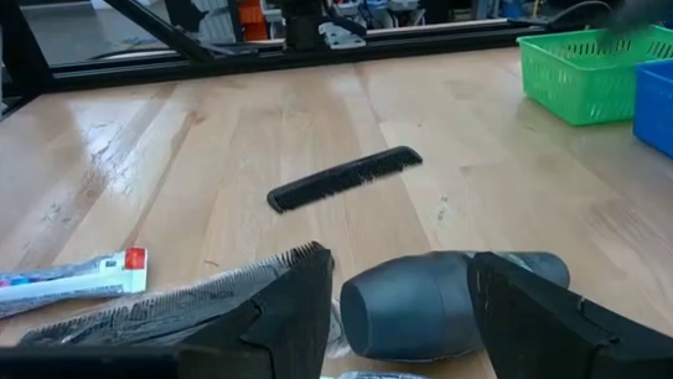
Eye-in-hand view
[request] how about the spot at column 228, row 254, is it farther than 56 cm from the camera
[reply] no
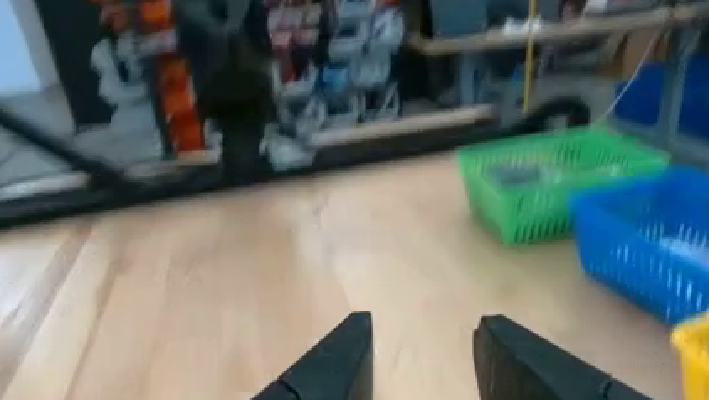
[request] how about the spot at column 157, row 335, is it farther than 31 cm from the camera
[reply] yes
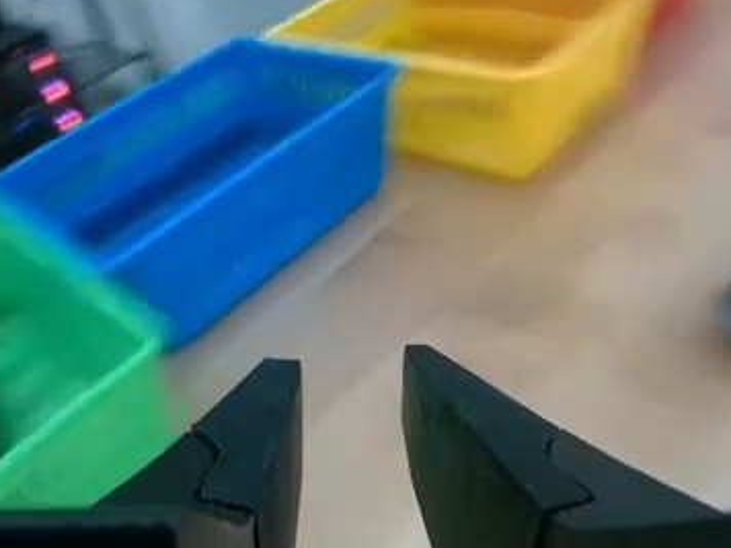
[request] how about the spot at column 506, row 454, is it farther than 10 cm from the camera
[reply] no
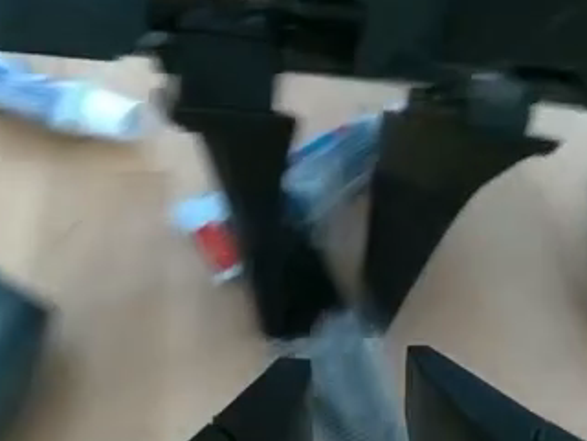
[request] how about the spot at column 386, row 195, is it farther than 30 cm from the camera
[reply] no
